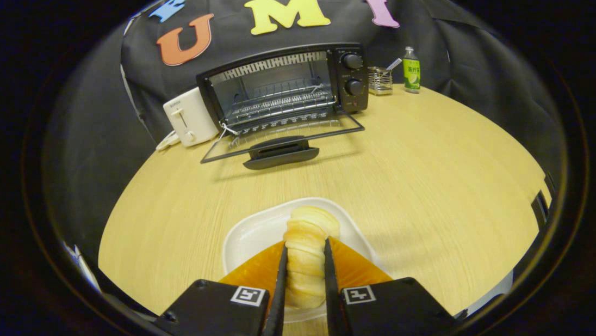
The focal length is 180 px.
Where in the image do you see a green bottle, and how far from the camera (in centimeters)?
[411,70], 39.6 centimeters

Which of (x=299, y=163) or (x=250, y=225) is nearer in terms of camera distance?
(x=250, y=225)

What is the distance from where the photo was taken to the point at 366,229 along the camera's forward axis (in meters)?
0.149

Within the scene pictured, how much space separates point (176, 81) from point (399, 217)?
0.955 m

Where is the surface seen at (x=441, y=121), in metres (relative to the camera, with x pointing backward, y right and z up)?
(-0.283, 0.325, 0.126)

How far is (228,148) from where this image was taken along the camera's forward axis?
350 millimetres

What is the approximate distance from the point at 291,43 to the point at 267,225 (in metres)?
0.762

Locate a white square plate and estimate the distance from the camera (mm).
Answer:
(250,235), 172 mm

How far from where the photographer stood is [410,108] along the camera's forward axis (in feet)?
1.178

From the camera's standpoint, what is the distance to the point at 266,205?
206 millimetres

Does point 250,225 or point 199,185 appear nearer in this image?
point 250,225

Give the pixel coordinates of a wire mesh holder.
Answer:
[380, 80]

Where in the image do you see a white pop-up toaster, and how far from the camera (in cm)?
(188, 116), 35.2 cm

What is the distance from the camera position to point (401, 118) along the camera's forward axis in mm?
323

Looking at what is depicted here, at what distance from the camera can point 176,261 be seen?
148 mm

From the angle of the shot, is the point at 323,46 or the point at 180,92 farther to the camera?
the point at 180,92

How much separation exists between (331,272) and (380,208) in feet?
0.342

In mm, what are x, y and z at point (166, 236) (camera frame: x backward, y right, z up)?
(-186, -202, -115)

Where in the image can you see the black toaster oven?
(285,85)

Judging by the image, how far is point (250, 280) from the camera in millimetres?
79

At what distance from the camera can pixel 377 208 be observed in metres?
0.166

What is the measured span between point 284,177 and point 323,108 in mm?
211
